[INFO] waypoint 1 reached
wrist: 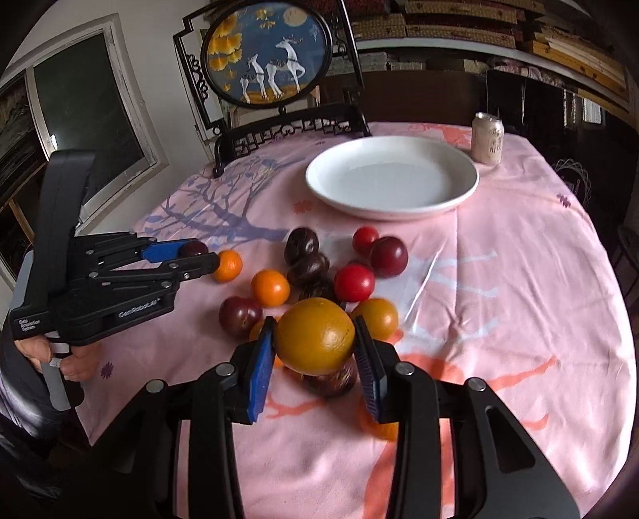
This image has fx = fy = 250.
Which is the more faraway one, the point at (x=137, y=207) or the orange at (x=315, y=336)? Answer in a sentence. Depth comparison of the point at (x=137, y=207) and the orange at (x=315, y=336): the farther is the point at (x=137, y=207).
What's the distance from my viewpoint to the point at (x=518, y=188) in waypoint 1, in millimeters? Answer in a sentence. The estimated depth of the point at (x=518, y=188) in waypoint 1 from the camera is 268 mm.
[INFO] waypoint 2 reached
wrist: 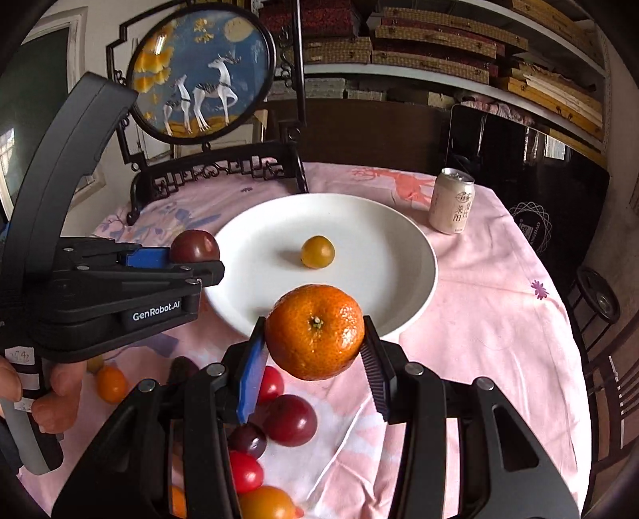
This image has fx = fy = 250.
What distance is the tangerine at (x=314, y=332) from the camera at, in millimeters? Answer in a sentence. The tangerine at (x=314, y=332) has a depth from the camera of 97 mm.
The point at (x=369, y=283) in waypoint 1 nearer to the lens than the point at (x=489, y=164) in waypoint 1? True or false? True
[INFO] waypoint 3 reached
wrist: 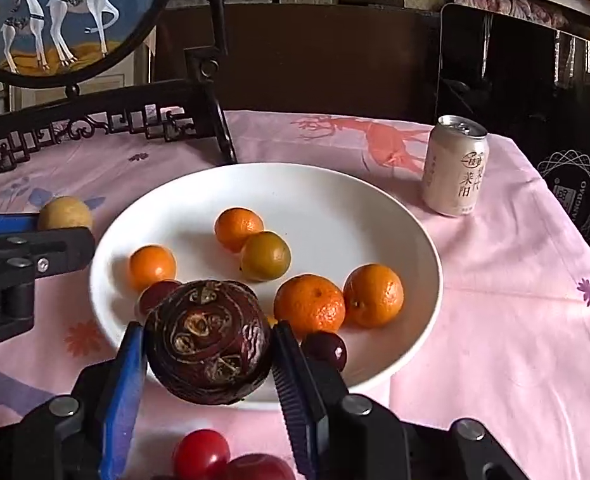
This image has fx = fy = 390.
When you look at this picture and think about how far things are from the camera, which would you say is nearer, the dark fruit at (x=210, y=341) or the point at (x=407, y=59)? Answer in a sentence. For the dark fruit at (x=210, y=341) versus the point at (x=407, y=59), closer to the camera is the dark fruit at (x=210, y=341).
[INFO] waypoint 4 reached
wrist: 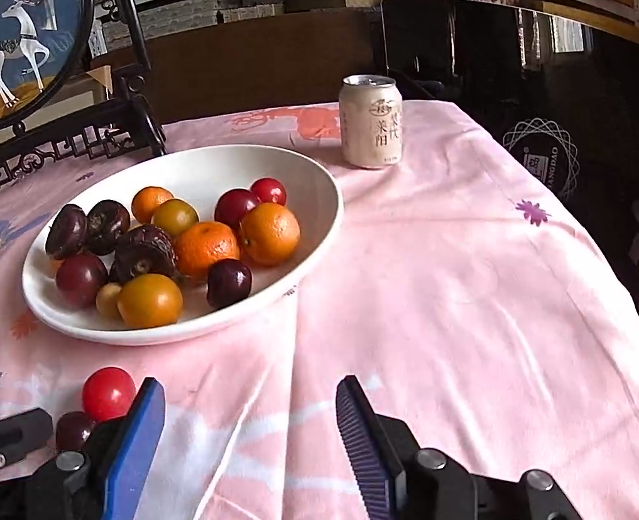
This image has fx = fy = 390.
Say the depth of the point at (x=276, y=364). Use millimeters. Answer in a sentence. The image puts the point at (x=276, y=364) at a depth of 205 mm.
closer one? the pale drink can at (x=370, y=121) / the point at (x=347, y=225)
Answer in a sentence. Looking at the pale drink can at (x=370, y=121) and the point at (x=347, y=225), what sits nearer the lens is the point at (x=347, y=225).
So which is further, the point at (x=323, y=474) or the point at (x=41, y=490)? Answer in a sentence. Between the point at (x=323, y=474) and the point at (x=41, y=490), the more distant from the lens is the point at (x=323, y=474).
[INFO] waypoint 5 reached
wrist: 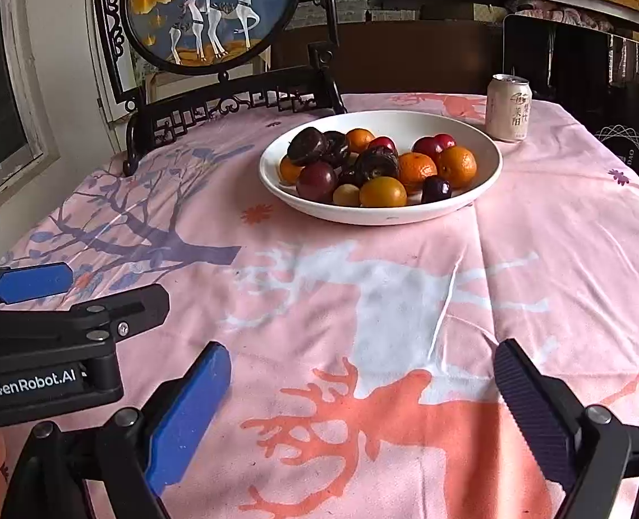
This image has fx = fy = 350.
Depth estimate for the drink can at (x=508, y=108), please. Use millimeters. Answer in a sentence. The distance from the camera to the drink can at (x=508, y=108) comes out to 383 mm.
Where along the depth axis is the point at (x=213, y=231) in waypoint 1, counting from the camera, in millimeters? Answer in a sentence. Looking through the camera, the point at (x=213, y=231) in waypoint 1 is about 357 mm away.
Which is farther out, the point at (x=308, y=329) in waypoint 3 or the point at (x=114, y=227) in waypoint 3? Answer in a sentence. When the point at (x=308, y=329) in waypoint 3 and the point at (x=114, y=227) in waypoint 3 are compared by camera distance, the farther is the point at (x=114, y=227) in waypoint 3.
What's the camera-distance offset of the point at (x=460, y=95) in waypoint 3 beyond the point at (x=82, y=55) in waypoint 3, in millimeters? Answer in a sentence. The depth offset of the point at (x=460, y=95) in waypoint 3 relative to the point at (x=82, y=55) in waypoint 3 is 567 mm.
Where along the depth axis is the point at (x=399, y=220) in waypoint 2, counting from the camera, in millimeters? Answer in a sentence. The distance from the camera to the point at (x=399, y=220) in waypoint 2 comes out to 311 mm.
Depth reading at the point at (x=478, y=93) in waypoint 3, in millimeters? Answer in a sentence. The point at (x=478, y=93) in waypoint 3 lies at roughly 940 mm from the camera.
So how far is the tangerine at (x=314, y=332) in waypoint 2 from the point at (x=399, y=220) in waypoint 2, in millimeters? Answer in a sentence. In the real scene, the tangerine at (x=314, y=332) in waypoint 2 and the point at (x=399, y=220) in waypoint 2 are separated by 255 mm, point to point.
